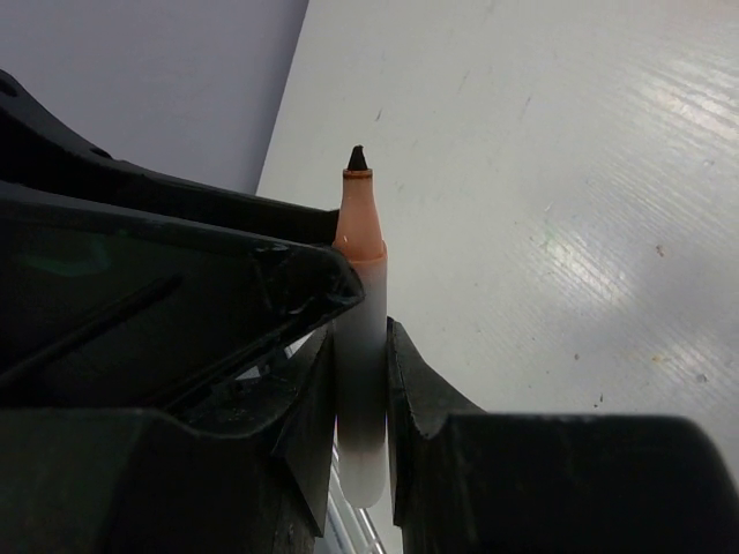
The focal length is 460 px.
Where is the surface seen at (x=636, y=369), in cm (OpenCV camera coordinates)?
(13.7, 5.1, 23.9)

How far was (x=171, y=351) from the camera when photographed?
0.304 ft

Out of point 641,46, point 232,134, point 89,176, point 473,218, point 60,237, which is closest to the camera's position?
point 60,237

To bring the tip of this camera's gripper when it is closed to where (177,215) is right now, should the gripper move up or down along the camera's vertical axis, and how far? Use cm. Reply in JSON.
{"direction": "up", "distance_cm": 3.5}

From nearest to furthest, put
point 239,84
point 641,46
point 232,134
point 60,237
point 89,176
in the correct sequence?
point 60,237 < point 89,176 < point 641,46 < point 239,84 < point 232,134

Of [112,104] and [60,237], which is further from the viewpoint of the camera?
[112,104]

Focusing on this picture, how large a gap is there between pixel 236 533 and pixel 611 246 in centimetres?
25.0

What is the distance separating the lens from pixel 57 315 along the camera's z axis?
0.089 m

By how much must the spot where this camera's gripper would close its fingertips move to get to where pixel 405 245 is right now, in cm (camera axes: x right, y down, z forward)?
(2.9, -4.4, 24.6)

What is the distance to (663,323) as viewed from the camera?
0.228 metres

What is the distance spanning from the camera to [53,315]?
0.089 meters

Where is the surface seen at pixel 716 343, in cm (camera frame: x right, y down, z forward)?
(15.8, 3.2, 21.0)

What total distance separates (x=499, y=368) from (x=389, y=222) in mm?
167

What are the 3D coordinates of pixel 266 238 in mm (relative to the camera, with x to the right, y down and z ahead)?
(-23, -8, 95)

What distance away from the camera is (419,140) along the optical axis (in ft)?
1.240

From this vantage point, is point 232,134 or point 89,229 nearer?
point 89,229

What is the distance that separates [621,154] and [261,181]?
51.5cm

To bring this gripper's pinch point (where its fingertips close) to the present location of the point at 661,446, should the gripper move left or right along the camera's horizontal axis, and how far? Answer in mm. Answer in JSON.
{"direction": "right", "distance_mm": 25}

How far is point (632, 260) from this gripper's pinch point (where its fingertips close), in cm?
17.0

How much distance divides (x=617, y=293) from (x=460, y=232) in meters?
0.125

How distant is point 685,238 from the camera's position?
22.0cm

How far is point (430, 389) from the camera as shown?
8.8 centimetres

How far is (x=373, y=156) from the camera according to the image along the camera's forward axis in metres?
0.432

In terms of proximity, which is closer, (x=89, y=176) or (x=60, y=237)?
(x=60, y=237)

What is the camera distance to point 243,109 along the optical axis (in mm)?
613

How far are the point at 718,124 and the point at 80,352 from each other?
0.263 metres

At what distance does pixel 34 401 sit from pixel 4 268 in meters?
0.028
